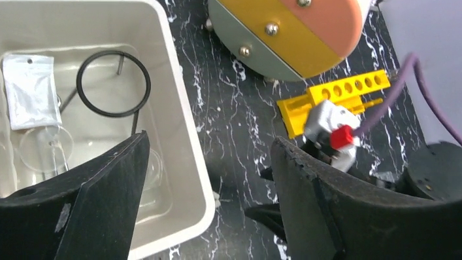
1. Whether the white tub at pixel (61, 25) is to the gripper's right.
No
2. fingertips to the white tub, forward component along the gripper's pointing direction only in cm?
21.5
